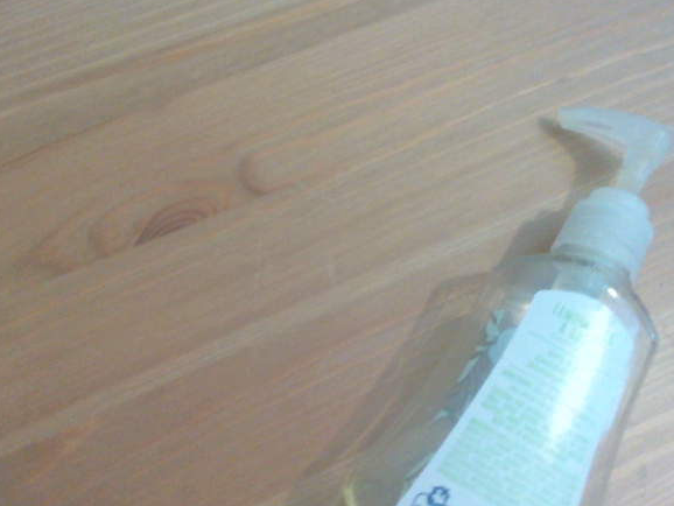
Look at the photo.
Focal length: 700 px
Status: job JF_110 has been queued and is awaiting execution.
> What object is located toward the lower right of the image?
A clear pump bottle.
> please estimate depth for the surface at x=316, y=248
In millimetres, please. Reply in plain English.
The surface at x=316, y=248 has a depth from the camera of 245 millimetres.
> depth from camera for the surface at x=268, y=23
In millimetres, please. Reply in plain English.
From where the picture was taken, the surface at x=268, y=23 is about 265 millimetres away.
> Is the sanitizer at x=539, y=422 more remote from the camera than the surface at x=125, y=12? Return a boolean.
False
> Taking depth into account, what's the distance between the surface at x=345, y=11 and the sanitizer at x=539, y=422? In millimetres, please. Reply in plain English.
The straight-line distance between the surface at x=345, y=11 and the sanitizer at x=539, y=422 is 165 millimetres.
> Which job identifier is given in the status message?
JF_110
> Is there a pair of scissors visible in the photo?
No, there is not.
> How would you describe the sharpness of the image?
The image is somewhat soft and blurry, so the fine print is difficult to read.
